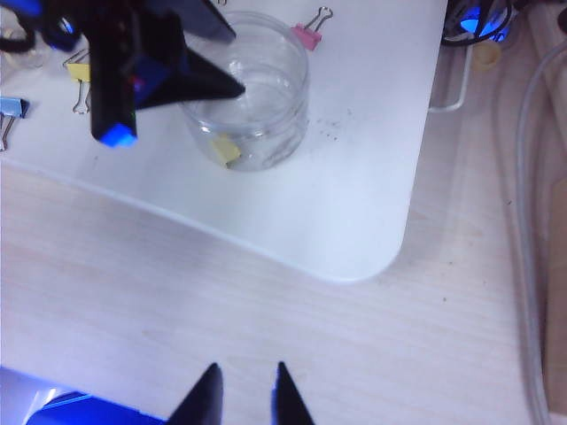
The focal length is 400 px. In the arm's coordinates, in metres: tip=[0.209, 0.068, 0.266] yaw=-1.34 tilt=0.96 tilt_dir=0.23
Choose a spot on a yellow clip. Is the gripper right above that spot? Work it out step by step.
Yellow clip: at (80, 71)
Going straight down, the gripper lands at: (281, 380)
Gap right in the picture ≈ -0.179 m
Gap up in the picture ≈ 0.242 m
Picture right, in the arm's axes = (cos(yaw), sin(yaw)) = (cos(-1.34), sin(-1.34)) = (0.229, -0.973)
Picture up, in the arm's axes = (-sin(yaw), cos(yaw)) = (0.973, 0.229)
Move = gap right · picture right + gap up · picture up = -0.179 · (0.229, -0.973) + 0.242 · (0.973, 0.229) = (0.194, 0.230) m
Target = tip + move = (0.209, 0.068) + (0.194, 0.230) = (0.403, 0.298) m
Distance to move = √(0.194² + 0.230²) = 0.301 m
Lined up (within 0.02 m)? 0.301 ≥ 0.02, so no
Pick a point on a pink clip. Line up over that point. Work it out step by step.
Pink clip: at (310, 37)
Going straight down, the gripper lands at: (281, 380)
Gap right in the picture ≈ 0.021 m
Gap up in the picture ≈ 0.280 m
Picture right, in the arm's axes = (cos(yaw), sin(yaw)) = (cos(-1.34), sin(-1.34)) = (0.229, -0.973)
Picture up, in the arm's axes = (-sin(yaw), cos(yaw)) = (0.973, 0.229)
Move = gap right · picture right + gap up · picture up = 0.021 · (0.229, -0.973) + 0.280 · (0.973, 0.229) = (0.277, 0.044) m
Target = tip + move = (0.209, 0.068) + (0.277, 0.044) = (0.486, 0.112) m
Distance to move = √(0.277² + 0.044²) = 0.280 m
Lined up before the move (within 0.02 m)? 0.280 ≥ 0.02, so no
